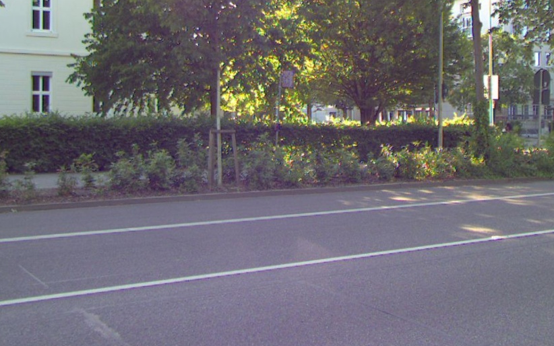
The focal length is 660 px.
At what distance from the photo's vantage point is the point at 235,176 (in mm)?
14923

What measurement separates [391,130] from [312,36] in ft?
15.2

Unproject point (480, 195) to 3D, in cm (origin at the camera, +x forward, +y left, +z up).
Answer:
(1299, -390, -40)

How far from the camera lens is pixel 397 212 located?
1051 cm

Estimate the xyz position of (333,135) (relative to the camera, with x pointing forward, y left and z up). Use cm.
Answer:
(2329, -195, 127)

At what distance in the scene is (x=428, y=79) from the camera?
2929 centimetres

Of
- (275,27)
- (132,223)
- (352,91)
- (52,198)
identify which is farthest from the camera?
(352,91)

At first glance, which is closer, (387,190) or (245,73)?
(387,190)

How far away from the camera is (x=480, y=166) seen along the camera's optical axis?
727 inches

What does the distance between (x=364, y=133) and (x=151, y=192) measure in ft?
43.3

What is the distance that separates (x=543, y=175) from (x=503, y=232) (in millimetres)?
11284

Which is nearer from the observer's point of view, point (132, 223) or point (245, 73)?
point (132, 223)

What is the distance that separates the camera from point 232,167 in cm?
1482

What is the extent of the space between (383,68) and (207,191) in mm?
13756

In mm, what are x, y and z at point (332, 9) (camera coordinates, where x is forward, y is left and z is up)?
(23670, -2006, 5695)

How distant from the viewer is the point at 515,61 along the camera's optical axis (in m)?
62.1

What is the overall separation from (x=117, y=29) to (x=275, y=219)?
14.4 meters

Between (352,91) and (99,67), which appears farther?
(352,91)

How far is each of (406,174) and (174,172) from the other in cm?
615

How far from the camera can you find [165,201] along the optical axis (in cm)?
1218

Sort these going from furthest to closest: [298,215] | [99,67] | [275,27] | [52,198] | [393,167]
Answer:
1. [99,67]
2. [275,27]
3. [393,167]
4. [52,198]
5. [298,215]

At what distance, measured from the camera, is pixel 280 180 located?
15360mm

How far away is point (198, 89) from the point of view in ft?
82.9
